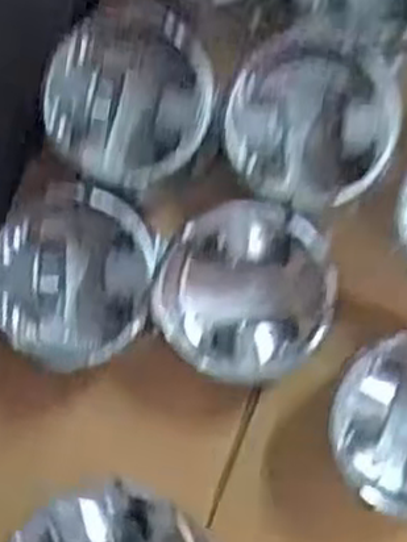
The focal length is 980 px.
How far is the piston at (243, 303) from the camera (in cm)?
59.4
